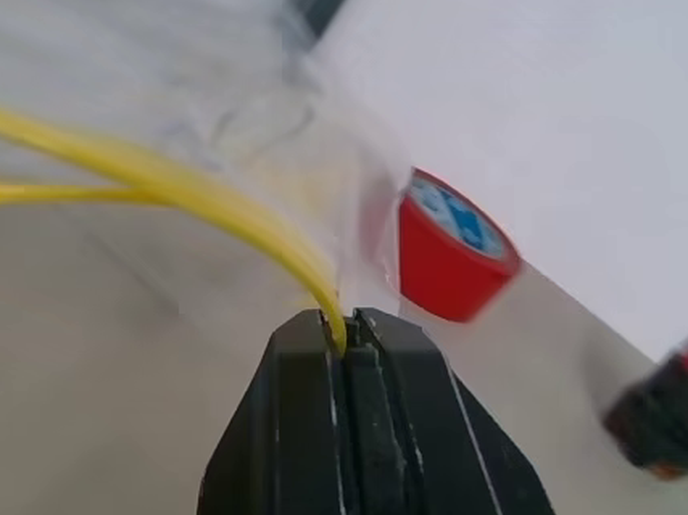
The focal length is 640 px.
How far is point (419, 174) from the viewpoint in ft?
1.494

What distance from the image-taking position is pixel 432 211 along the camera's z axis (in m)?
0.426

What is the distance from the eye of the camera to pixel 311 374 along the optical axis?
0.071 meters

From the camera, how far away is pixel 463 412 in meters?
0.070

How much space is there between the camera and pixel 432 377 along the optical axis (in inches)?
2.88

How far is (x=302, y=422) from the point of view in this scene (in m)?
0.065

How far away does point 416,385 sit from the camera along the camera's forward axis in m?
0.071

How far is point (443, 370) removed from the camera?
7.5 centimetres

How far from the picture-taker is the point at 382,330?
0.083 metres
